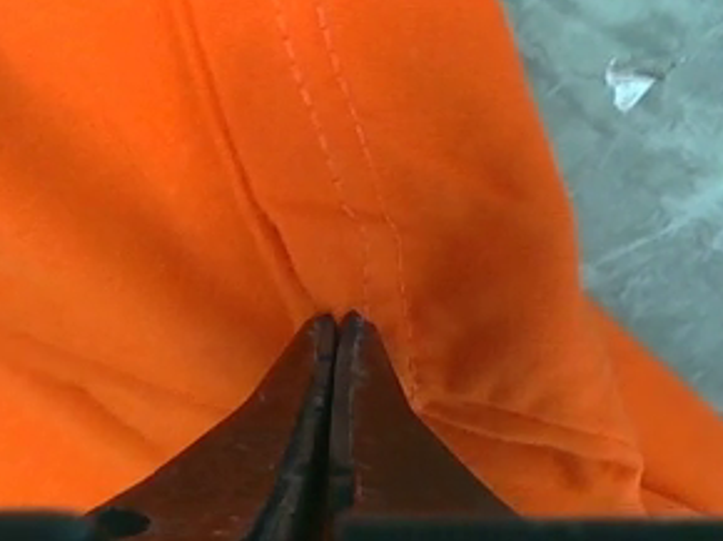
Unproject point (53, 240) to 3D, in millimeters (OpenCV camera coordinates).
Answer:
(-47, -5, 149)

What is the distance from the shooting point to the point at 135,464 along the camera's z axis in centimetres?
16.9

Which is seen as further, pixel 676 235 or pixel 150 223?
pixel 676 235

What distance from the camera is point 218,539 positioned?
0.071m

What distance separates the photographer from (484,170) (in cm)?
15.6

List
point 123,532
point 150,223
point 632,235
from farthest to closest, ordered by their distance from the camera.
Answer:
point 632,235 > point 150,223 > point 123,532

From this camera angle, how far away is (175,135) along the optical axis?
14.9 centimetres

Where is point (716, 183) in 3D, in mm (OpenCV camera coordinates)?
(63, -15, 171)

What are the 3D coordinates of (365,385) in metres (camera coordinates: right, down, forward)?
(0.000, 0.013, 0.114)

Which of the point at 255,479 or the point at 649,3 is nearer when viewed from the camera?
the point at 255,479

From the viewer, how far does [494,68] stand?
152 millimetres

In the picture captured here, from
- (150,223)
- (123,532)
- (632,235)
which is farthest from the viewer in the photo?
(632,235)

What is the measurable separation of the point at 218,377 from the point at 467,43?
66mm

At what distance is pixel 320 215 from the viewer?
15.4 cm

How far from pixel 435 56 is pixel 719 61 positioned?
0.052m

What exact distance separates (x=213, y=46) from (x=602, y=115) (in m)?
0.066

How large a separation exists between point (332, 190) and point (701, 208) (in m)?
0.068

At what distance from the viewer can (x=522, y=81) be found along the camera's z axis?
6.10 inches

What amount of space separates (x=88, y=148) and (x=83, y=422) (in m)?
0.048

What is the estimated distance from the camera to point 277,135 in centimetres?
15.0

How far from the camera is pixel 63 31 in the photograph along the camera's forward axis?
143mm

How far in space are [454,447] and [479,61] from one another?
2.58 inches
